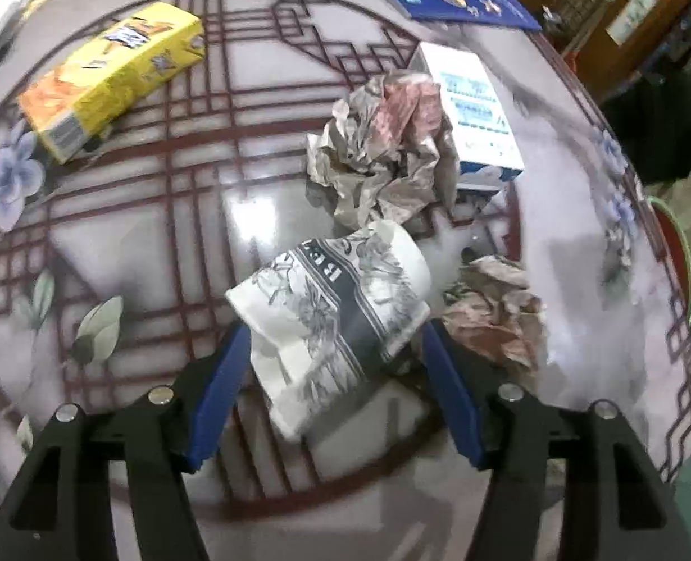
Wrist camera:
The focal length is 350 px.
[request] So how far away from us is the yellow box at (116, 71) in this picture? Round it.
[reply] Roughly 14 cm
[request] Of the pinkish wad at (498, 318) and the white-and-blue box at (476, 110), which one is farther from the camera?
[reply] The white-and-blue box
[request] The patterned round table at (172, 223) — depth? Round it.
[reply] Roughly 17 cm
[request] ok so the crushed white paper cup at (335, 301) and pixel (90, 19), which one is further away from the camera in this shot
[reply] Pixel (90, 19)
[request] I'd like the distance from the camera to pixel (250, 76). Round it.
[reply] Roughly 21 cm
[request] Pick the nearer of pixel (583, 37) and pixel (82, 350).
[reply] Pixel (82, 350)
